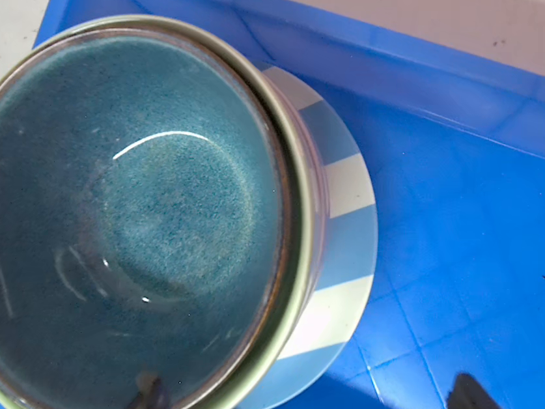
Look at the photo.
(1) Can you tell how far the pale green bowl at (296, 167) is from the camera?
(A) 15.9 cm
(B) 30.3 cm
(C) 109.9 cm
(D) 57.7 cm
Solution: (A) 15.9 cm
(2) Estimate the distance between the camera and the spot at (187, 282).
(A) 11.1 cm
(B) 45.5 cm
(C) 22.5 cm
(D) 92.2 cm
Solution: (C) 22.5 cm
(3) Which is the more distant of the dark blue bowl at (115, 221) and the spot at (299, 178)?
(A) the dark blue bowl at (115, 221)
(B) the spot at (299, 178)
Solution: (A) the dark blue bowl at (115, 221)
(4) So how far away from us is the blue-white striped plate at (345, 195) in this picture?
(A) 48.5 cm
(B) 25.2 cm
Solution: (B) 25.2 cm
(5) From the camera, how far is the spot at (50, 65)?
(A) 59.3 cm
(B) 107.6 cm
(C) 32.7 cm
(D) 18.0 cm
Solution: (D) 18.0 cm
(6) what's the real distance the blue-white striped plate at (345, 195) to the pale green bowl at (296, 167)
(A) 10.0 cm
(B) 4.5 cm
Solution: (A) 10.0 cm
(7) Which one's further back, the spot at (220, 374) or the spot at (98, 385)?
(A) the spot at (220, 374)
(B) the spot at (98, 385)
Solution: (B) the spot at (98, 385)
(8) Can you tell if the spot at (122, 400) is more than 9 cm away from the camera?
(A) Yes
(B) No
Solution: (A) Yes
